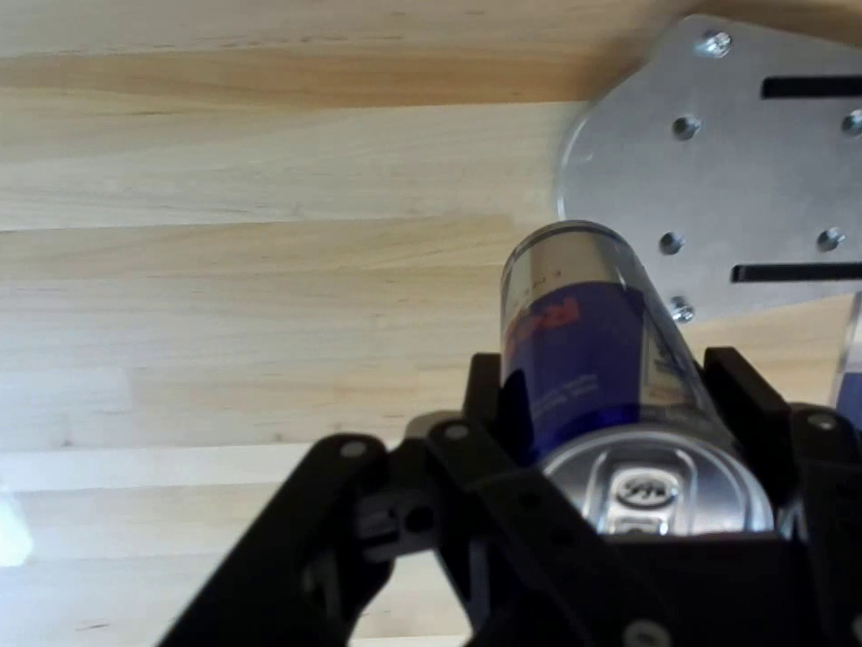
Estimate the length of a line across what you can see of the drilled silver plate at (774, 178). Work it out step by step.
Physical size ≈ 16.0 cm
Opposite edges: (772, 306), (818, 40)
Size in the image = √((818 - 772)² + (306 - 40)²) = 270 px
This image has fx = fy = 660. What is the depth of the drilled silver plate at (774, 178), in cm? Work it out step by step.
Distance from the camera = focal length × physical size / size in the image = 660 × 16.0 / 270 = 39.1 cm
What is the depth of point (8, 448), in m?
0.481
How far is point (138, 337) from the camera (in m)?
0.447
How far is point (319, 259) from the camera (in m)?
0.428
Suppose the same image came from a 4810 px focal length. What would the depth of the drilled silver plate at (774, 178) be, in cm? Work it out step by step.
Distance from the camera = focal length × physical size / size in the image = 4810 × 16.0 / 270 = 285.0 cm
